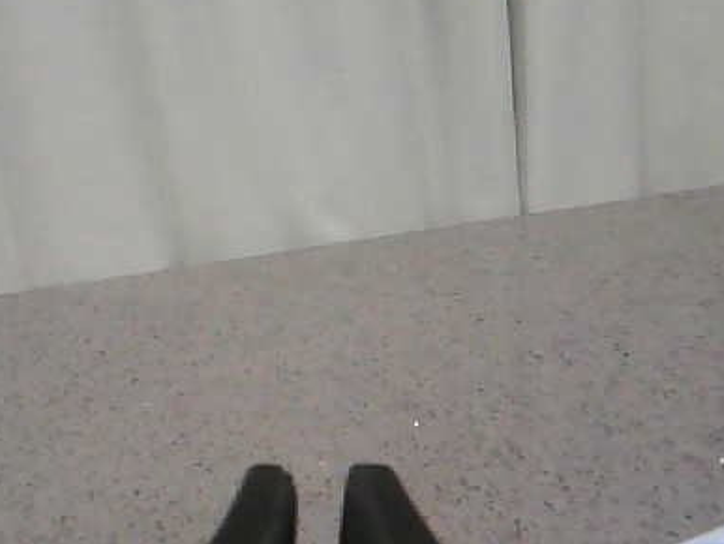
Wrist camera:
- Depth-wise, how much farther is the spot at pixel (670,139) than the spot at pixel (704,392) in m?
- 0.268 meters
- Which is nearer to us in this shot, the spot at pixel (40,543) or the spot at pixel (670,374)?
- the spot at pixel (40,543)
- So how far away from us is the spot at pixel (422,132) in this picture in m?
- 0.644 meters
